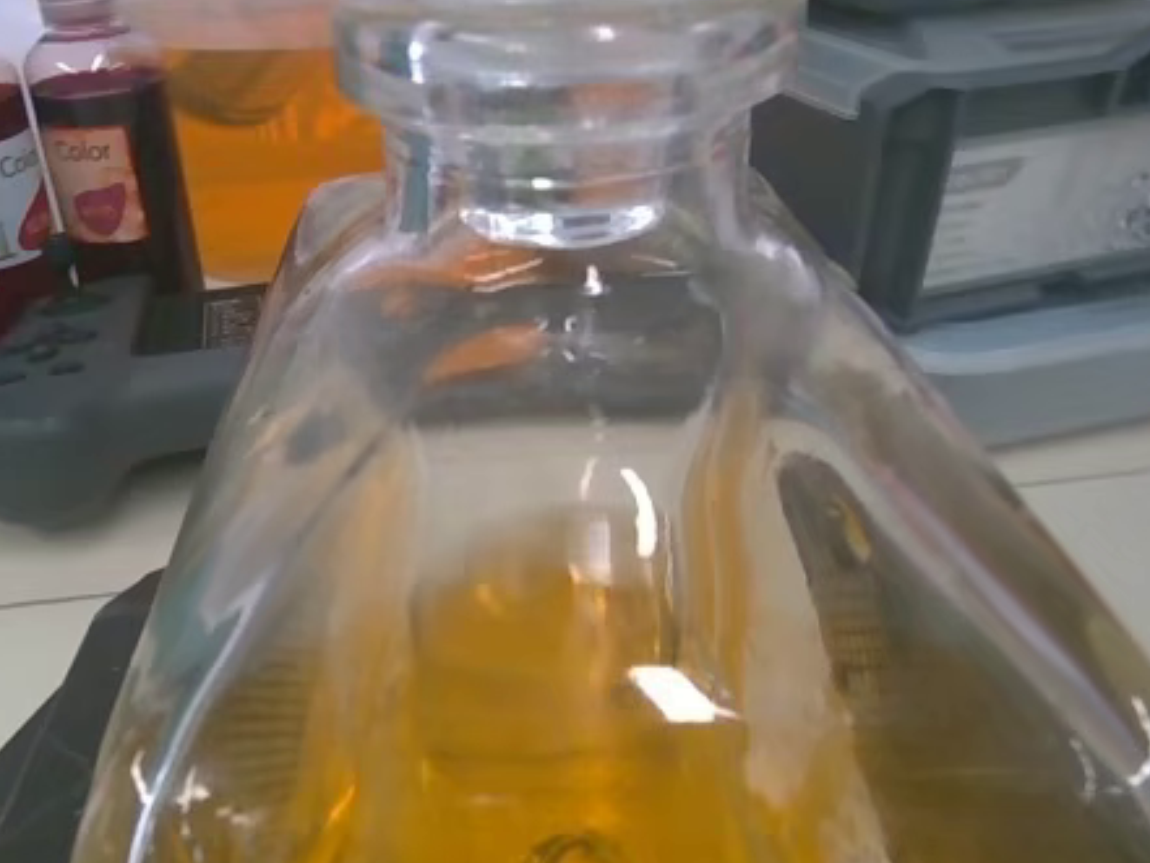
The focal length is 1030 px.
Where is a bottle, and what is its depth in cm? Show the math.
Location: (95, 79)
Edges: (28, 88), (160, 56)
Apparent size = sqrt((160 - 28)**2 + (88 - 56)**2) = 136 px
Real size ~ 3.7 cm
Depth = focal length * real size / apparent size = 1030 * 3.7 / 136 = 28.0 cm
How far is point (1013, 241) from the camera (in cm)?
25.7
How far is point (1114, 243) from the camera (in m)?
0.267
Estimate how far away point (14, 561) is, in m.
0.243
